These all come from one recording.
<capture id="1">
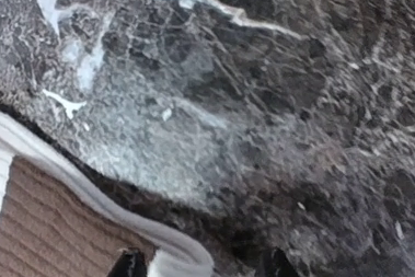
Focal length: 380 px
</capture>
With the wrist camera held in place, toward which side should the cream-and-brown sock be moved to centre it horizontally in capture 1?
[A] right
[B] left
[A] right
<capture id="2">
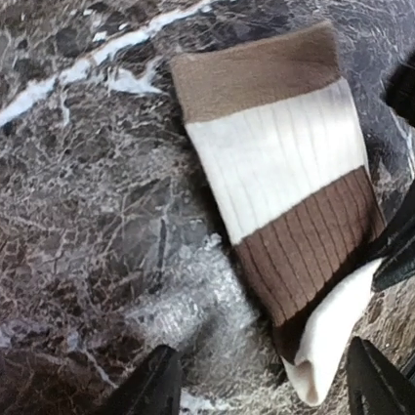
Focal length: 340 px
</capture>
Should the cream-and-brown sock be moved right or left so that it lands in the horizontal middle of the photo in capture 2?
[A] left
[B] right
[A] left
